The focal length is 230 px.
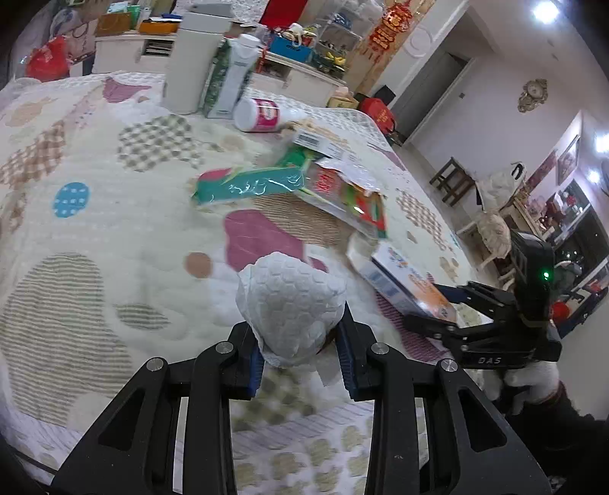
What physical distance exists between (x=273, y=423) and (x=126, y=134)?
0.311 meters

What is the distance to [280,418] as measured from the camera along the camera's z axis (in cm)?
11.7

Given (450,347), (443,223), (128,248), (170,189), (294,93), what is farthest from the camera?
(294,93)

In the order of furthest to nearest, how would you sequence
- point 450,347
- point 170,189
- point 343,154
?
1. point 343,154
2. point 170,189
3. point 450,347

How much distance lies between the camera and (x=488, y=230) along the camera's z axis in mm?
1663

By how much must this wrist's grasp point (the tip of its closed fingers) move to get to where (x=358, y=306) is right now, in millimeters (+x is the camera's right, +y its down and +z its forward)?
(51, 16, 69)

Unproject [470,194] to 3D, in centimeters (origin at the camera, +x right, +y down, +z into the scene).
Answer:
(208.1, -66.9, 229.0)

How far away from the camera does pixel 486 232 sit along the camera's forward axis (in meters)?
1.691

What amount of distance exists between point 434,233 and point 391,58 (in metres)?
2.189

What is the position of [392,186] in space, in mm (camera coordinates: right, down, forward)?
(171, -117, 406)

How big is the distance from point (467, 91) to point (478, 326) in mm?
3724

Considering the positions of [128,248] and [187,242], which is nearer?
[128,248]

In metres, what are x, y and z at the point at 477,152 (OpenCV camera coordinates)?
(2.230, -1.223, 2.163)

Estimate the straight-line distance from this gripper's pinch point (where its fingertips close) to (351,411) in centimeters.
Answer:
9.1

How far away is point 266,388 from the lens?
0.127 m

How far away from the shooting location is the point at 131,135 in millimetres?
193

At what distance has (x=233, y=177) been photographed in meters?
0.178

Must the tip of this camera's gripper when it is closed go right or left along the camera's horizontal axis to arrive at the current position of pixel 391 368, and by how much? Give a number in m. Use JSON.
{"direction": "right", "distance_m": 0.030}

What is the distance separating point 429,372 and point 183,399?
0.119 meters

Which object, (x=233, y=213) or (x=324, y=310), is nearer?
(x=324, y=310)

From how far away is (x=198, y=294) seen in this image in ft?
0.473

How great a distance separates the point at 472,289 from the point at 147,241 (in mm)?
329

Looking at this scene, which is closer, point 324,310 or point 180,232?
point 324,310

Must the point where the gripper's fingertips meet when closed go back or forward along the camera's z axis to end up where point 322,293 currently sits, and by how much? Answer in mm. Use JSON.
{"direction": "back", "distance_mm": 38}

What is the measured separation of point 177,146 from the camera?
21.6 cm

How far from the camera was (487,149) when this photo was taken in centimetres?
203.1

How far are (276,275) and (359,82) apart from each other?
237.0cm
